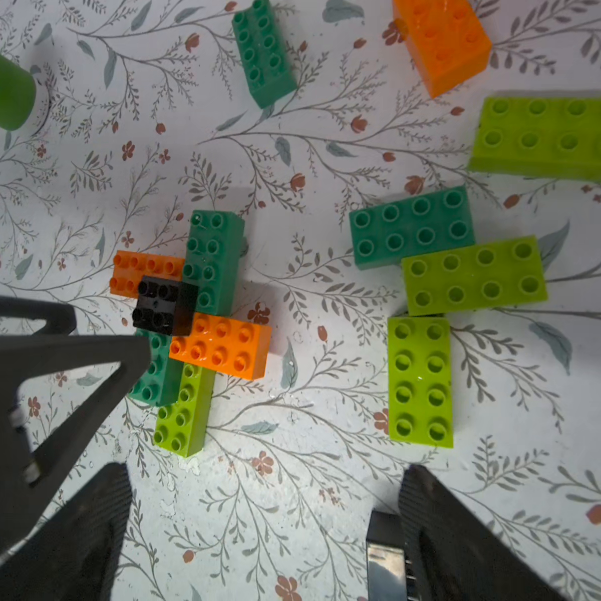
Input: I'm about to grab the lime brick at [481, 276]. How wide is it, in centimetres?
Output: 3.1
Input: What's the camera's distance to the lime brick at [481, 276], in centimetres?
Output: 17.6
